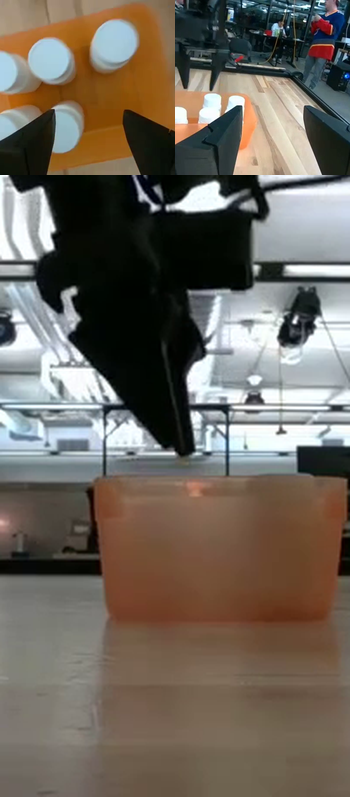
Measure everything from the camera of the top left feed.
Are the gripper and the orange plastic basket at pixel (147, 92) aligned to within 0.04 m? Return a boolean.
False
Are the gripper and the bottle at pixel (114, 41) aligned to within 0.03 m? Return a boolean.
False
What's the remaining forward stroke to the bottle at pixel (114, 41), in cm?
Around 3.7 cm forward.
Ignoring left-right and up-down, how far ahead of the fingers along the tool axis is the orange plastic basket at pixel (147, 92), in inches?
It's 3.5 in.
